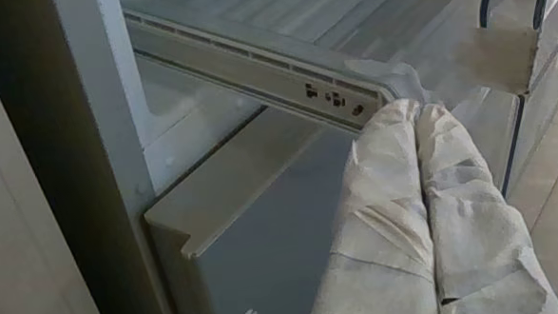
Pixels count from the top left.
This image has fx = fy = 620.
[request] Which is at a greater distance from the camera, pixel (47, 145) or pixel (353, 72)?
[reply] The farther one is pixel (47, 145).
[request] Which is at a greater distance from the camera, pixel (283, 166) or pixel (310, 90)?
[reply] The farther one is pixel (283, 166).
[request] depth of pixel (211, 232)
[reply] Roughly 0.436 m from the viewpoint.
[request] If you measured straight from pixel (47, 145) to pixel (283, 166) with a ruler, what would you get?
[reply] Estimated: 0.164 m.
